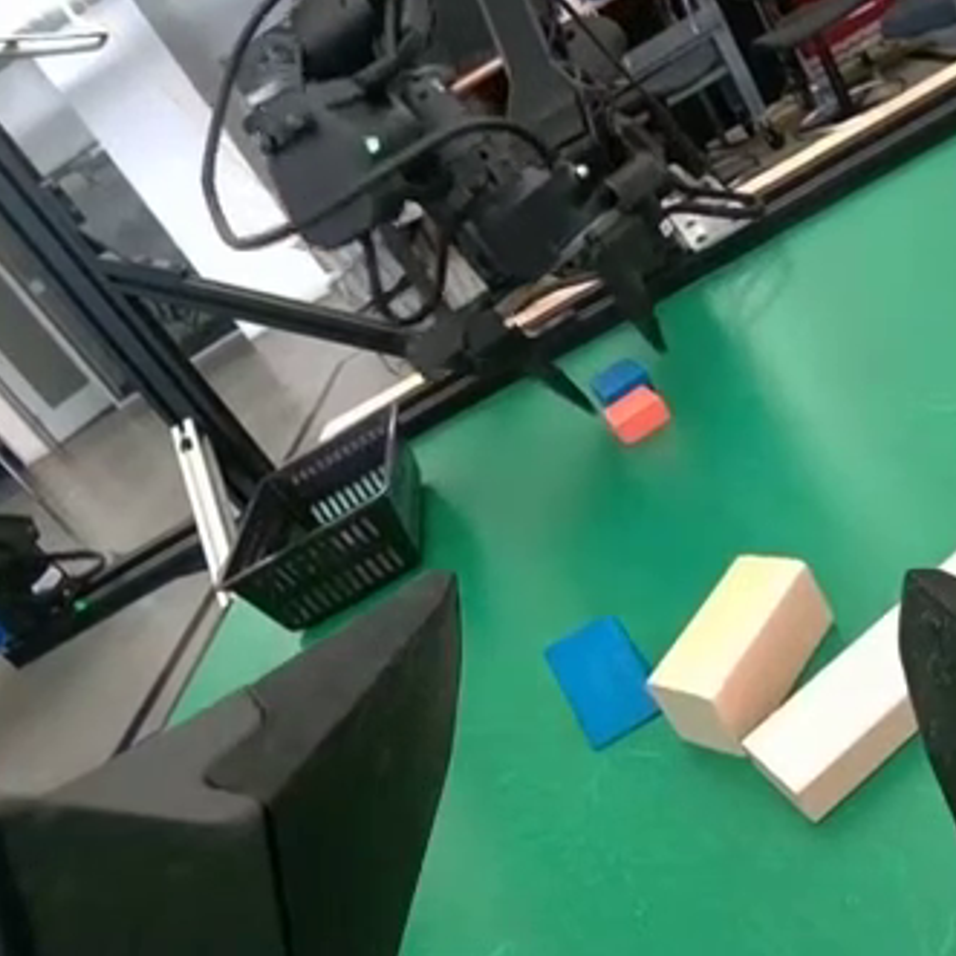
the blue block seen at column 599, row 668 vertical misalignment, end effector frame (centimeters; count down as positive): 14
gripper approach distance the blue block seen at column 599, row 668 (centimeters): 19
